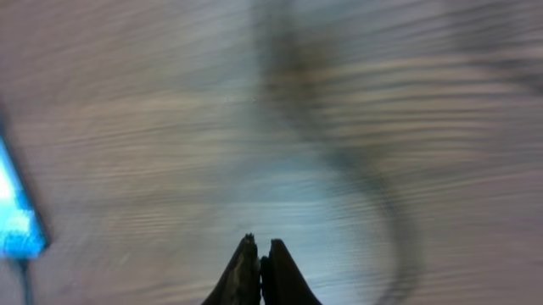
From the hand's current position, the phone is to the left.
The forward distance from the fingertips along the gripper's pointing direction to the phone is 10.1 cm.
